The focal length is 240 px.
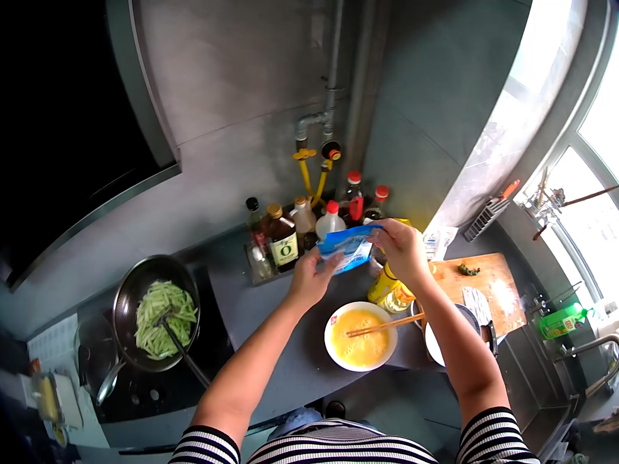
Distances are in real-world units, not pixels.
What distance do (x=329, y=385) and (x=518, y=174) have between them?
101.2cm

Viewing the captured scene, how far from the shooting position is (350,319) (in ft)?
2.11

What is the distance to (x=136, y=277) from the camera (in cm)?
60.4

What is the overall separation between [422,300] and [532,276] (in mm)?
861

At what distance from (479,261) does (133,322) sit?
4.000 feet

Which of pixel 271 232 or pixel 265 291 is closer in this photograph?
pixel 271 232

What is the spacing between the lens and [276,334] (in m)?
0.35

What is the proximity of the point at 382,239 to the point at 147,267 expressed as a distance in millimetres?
688

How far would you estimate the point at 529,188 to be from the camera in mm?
664

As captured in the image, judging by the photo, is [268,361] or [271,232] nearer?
[268,361]

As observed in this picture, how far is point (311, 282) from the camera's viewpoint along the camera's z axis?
39.6 centimetres

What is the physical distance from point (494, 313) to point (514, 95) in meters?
0.83

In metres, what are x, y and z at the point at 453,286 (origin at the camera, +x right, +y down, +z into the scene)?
(0.485, 0.184, 0.685)

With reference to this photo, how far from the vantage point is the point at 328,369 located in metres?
0.59

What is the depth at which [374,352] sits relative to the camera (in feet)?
1.95

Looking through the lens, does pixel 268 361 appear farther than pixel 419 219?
No

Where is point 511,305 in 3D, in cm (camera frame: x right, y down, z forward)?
(75.6, 27.5, 62.9)

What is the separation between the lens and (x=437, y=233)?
68.3 cm

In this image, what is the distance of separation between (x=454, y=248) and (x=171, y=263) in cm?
102.0

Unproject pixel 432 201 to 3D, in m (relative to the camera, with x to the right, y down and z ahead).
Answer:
(0.321, -0.082, 0.566)

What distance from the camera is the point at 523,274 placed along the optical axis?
0.70 m
